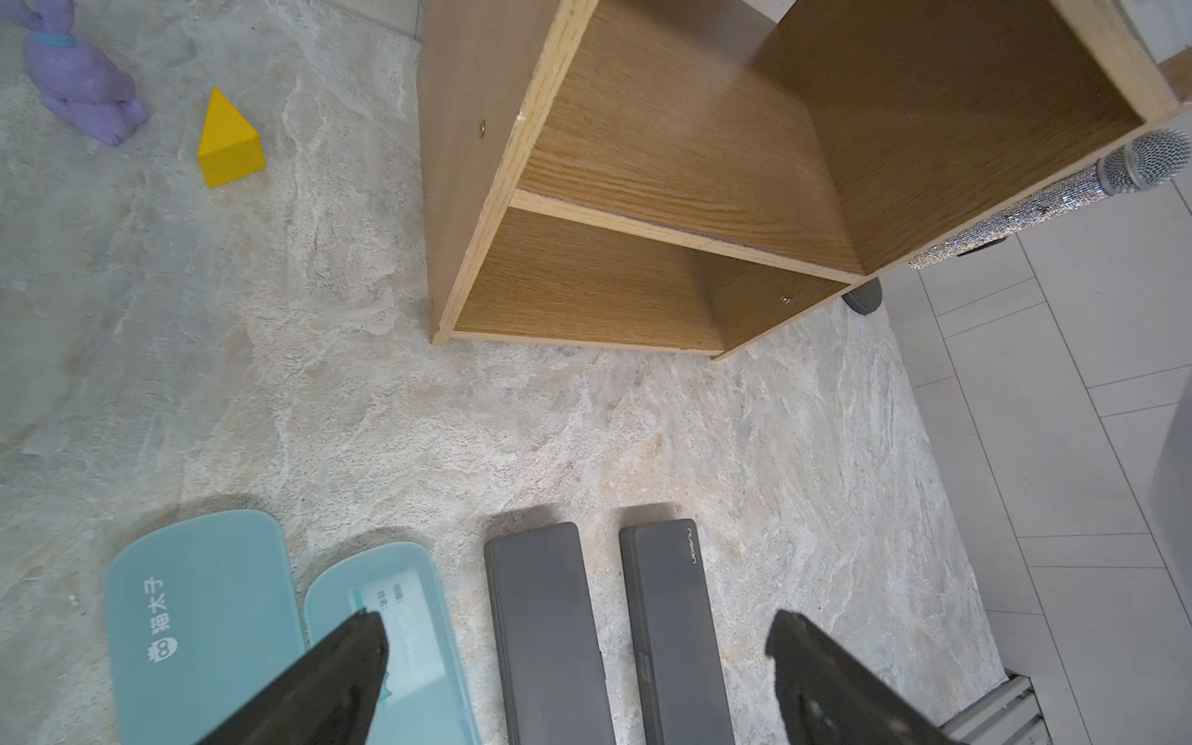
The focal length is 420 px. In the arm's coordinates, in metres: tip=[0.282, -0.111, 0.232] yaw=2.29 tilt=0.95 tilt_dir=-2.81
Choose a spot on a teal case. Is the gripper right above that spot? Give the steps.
Teal case: at (200, 609)
Going straight down, the gripper lands at: (427, 589)
Gap right in the image ~ -0.111 m
Gap up in the image ~ -0.007 m
Image right, in the arm's axes = (cos(yaw), sin(yaw)) = (cos(2.29), sin(2.29)) = (-0.659, 0.752)
Image up, in the arm's axes = (-sin(yaw), cos(yaw)) = (-0.752, -0.659)
Move = gap right * image right + gap up * image up = -0.111 * (-0.659, 0.752) + (-0.007) * (-0.752, -0.659) = (0.078, -0.079) m
Goal = tip + move = (0.282, -0.111) + (0.078, -0.079) = (0.360, -0.190) m
Distance to move = sqrt(0.078**2 + (-0.079)**2) = 0.111 m
Lined up (within 0.02 m)? 0.111 >= 0.02, so no
